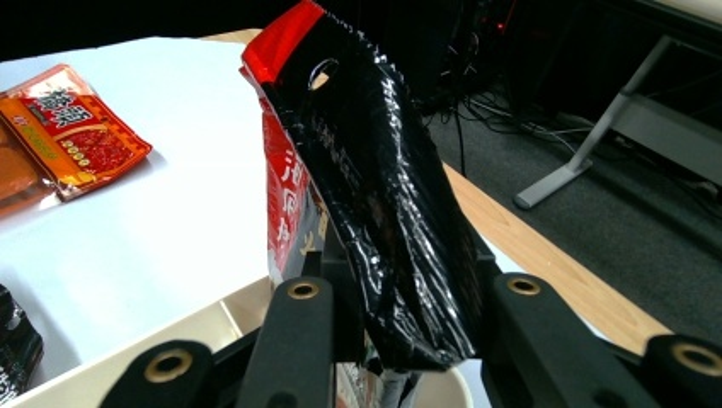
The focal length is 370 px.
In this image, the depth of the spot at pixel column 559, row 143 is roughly 173 cm.
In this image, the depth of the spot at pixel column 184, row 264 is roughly 30 cm.
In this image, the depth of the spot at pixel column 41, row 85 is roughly 40 cm.
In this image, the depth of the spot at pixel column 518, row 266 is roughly 35 cm.
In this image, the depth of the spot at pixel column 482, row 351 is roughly 7 cm.
